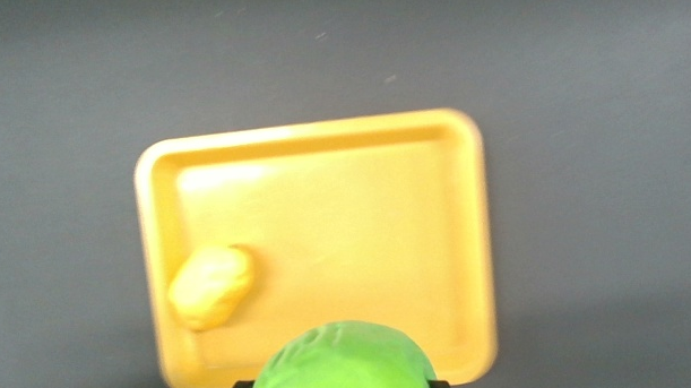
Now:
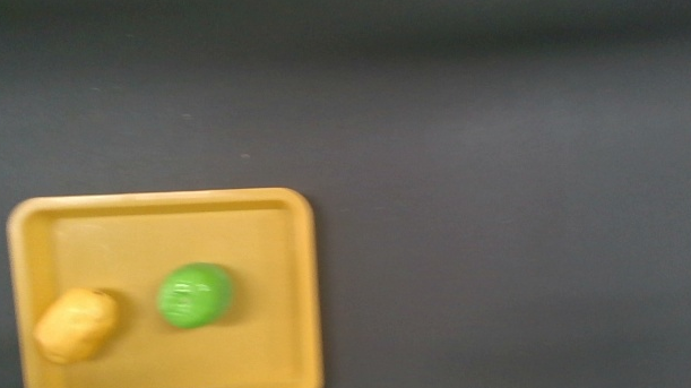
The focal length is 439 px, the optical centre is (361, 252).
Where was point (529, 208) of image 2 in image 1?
out of view
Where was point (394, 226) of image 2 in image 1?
[578, 154]
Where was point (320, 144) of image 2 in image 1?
[484, 56]
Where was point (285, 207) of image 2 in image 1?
[445, 136]
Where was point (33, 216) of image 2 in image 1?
[160, 163]
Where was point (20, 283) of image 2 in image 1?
[152, 238]
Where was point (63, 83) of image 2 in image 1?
[186, 10]
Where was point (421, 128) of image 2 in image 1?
[612, 26]
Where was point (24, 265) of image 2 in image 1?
[154, 218]
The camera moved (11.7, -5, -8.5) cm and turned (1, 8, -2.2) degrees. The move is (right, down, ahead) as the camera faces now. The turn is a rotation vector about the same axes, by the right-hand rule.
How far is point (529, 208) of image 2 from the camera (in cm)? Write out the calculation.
Match in image 1: out of view, so can't triangulate
Depth: about 55.7 cm
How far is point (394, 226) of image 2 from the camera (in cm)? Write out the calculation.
Match in image 1: (578, 154)
Lens distortion: small
Without the rotation = (578, 154) rotated by (-1, -8, 2.2) degrees = (509, 174)
Disparity in x = 509 - 394 = 115 px
Pixels from centre = 509 - 361 = 148 px
Depth = (focal length * move right - pixels from centre * move ahead) / disparity = (439 * 11.7 - 148 * (-8.5)) / 115 = (5136.3 - (-1258)) / 115 = 6394.3 / 115 = 55.6 cm
